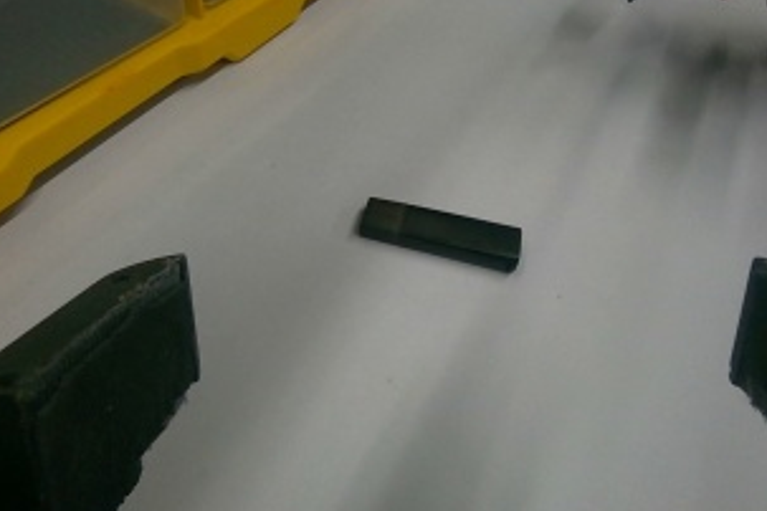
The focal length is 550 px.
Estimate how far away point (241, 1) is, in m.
0.26
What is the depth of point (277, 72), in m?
0.27
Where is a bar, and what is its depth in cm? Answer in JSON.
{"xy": [441, 233], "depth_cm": 20.6}
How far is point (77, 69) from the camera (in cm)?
20.1
